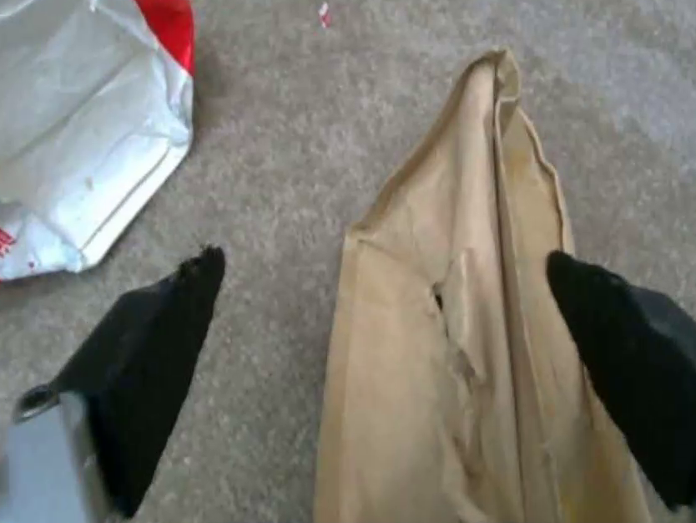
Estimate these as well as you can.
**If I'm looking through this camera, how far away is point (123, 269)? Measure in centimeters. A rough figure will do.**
About 18 cm.

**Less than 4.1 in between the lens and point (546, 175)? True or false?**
false

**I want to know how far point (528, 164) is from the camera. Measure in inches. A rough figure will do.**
I'd estimate 8 in.

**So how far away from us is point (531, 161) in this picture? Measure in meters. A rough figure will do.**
0.20 m from the camera.

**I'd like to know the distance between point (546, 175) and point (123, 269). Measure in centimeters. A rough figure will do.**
20 cm

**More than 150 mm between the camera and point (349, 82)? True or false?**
true

